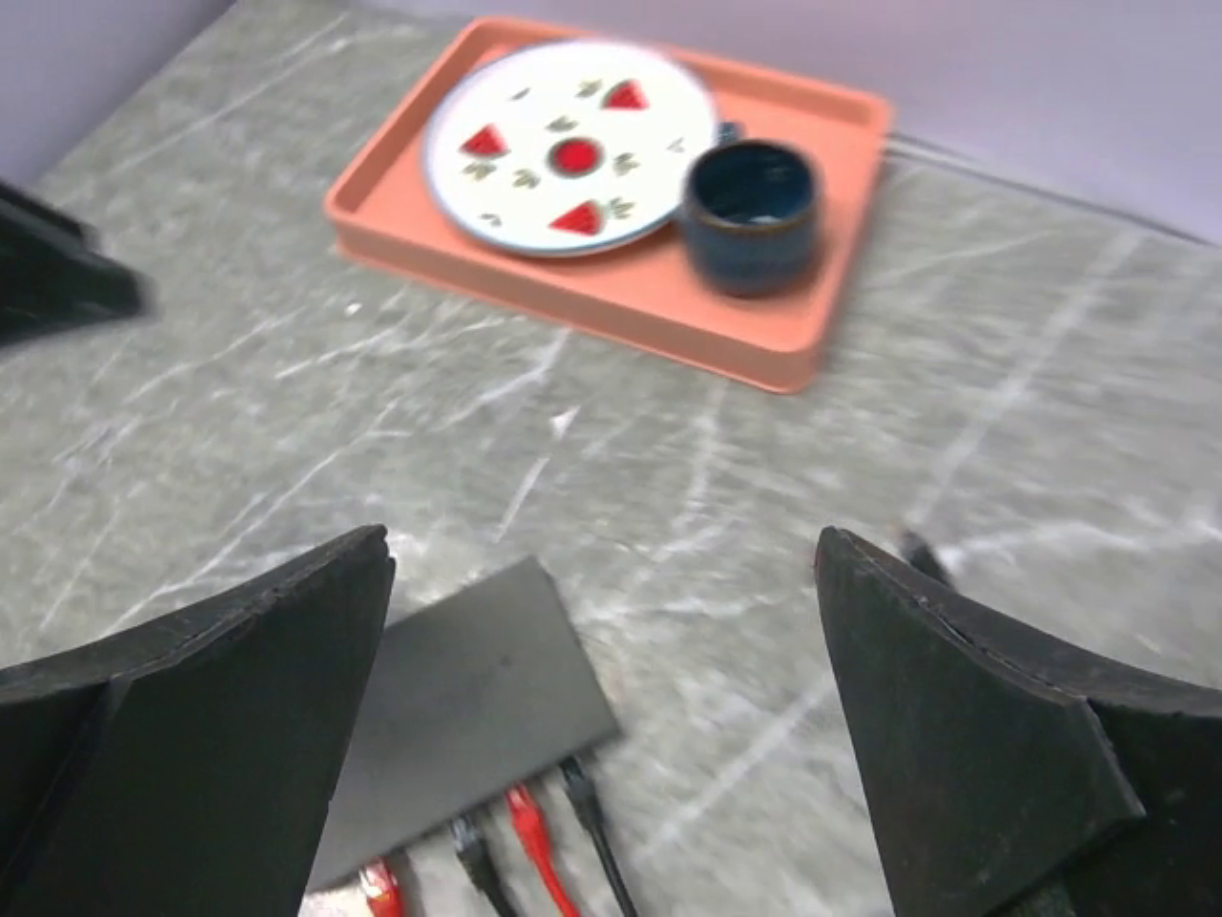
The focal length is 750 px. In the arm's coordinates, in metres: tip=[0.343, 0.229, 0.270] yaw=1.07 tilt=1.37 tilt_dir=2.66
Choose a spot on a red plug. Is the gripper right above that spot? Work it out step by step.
Red plug: at (524, 810)
Spot straight below the gripper: (668, 733)
Error right in the image: about -0.068 m
Error up in the image: about -0.036 m
Image right, in the arm's axes = (cos(yaw), sin(yaw)) = (cos(1.07), sin(1.07)) = (0.480, 0.877)
Image up, in the arm's axes = (-sin(yaw), cos(yaw)) = (-0.877, 0.480)
Move = error right * image right + error up * image up = -0.068 * (0.480, 0.877) + (-0.036) * (-0.877, 0.480) = (-0.001, -0.077) m
Target = tip + move = (0.343, 0.229) + (-0.001, -0.077) = (0.342, 0.152) m
Distance to move = sqrt((-0.001)^2 + (-0.077)^2) = 0.077 m
Lined up (within 0.02 m)? 0.077 >= 0.02, so no
